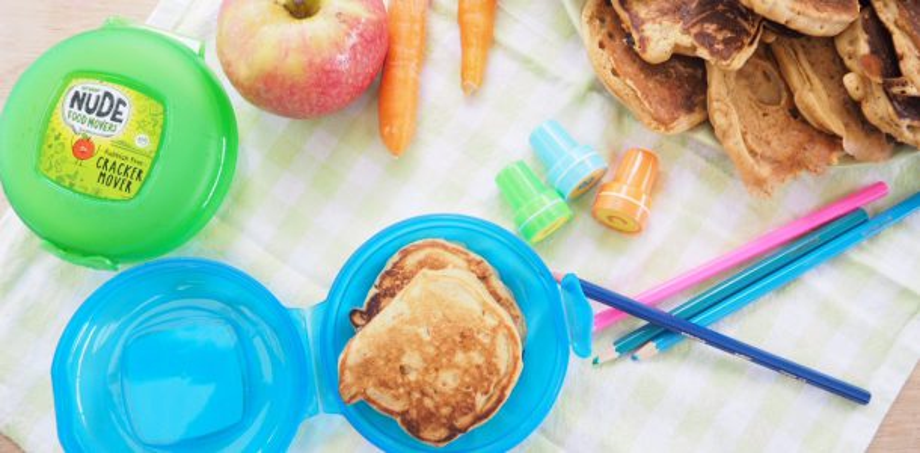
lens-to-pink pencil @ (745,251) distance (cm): 64.1
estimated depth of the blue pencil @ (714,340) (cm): 62.7
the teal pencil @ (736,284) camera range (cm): 64.0
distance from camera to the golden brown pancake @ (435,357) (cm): 60.0
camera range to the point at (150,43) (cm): 61.4
